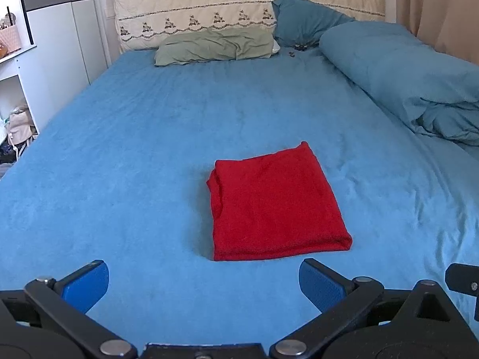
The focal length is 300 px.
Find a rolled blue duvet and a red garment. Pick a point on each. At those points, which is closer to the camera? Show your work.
Rolled blue duvet: at (417, 86), depth ≈ 63.2 cm
Red garment: at (276, 203), depth ≈ 52.6 cm
Depths: 52.6 < 63.2
Answer: red garment
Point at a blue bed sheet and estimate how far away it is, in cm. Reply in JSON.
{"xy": [135, 166], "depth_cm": 68.2}
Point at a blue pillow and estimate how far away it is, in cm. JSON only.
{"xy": [306, 19], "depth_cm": 142.3}
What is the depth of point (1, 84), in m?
1.01
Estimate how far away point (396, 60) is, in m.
0.72
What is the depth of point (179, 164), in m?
0.67
